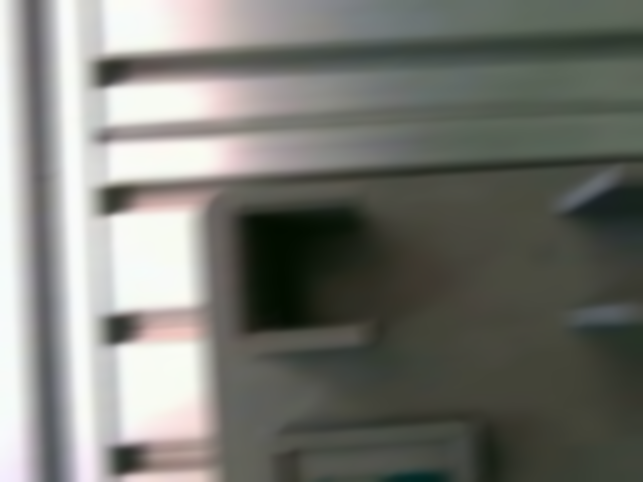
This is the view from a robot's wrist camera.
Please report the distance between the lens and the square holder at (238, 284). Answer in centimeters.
15
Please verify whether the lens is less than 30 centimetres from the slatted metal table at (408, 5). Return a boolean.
True
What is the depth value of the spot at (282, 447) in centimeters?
17
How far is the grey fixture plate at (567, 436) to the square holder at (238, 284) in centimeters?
11
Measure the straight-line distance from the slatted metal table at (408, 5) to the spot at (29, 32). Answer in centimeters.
12
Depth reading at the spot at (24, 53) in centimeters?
21
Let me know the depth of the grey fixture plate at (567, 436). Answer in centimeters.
18
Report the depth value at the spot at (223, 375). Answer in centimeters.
18
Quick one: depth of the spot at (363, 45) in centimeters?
20
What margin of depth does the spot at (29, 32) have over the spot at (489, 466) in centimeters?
3
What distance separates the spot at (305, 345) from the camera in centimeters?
15
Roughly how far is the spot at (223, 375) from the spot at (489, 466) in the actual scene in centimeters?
8
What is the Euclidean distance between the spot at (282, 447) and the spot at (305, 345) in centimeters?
4
